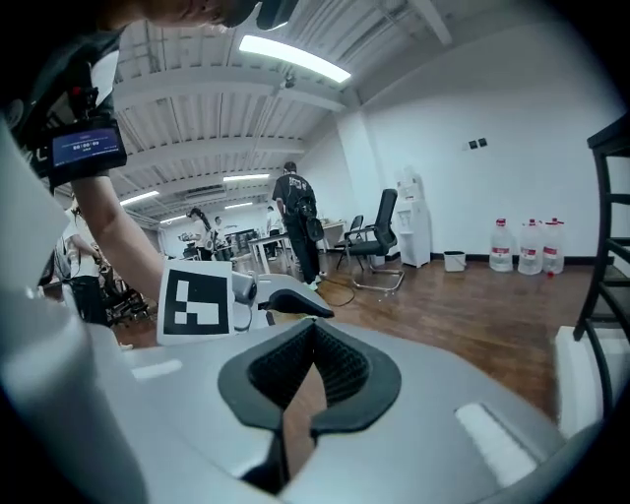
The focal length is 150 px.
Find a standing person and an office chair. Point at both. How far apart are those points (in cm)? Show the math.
Standing person: pixel (295, 222), depth ≈ 168.3 cm
Office chair: pixel (377, 236), depth ≈ 124.8 cm
Difference in the image plane ≈ 79.1 cm
Depth difference = 168.3 - 124.8 = 43.5 cm
Straight-line distance = √(difference in the image plane² + depth difference²) = √(79.1² + 43.5²) = 90.3 cm
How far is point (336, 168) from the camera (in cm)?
261.7
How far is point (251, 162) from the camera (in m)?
3.48
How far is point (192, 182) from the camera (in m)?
3.11
